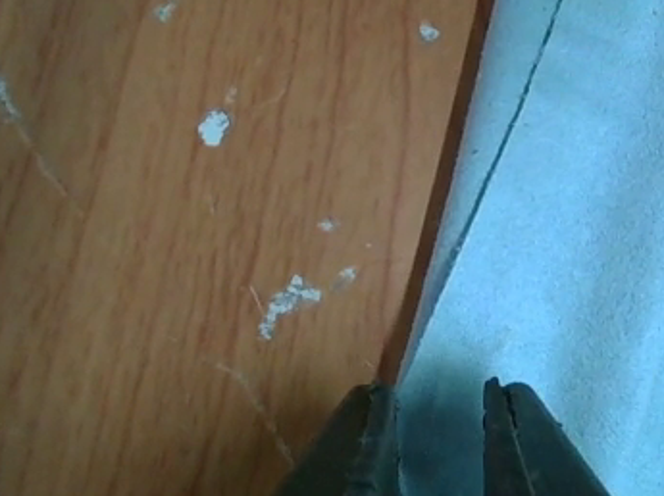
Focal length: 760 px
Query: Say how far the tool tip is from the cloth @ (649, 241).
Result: Distance is 4.1 centimetres.
